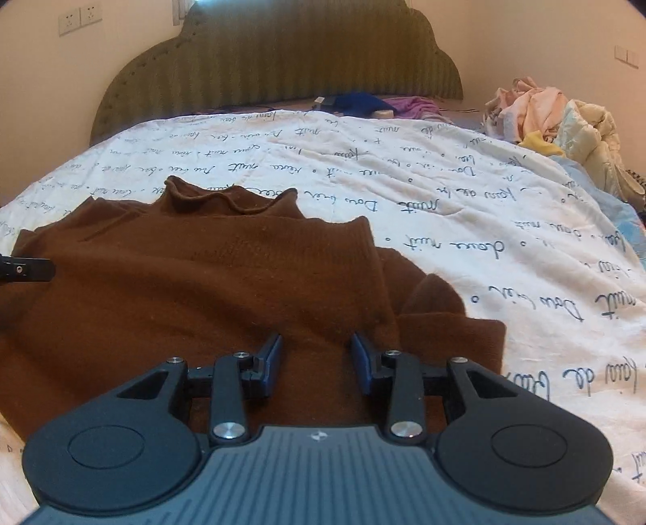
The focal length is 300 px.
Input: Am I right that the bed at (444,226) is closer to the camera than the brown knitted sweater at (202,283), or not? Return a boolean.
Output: false
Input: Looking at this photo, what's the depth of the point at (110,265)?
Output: 19 centimetres
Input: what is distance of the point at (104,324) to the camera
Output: 16 centimetres
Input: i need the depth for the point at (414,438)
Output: 5 centimetres
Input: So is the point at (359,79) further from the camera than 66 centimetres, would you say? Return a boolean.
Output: true
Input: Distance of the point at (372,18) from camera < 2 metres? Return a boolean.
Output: true
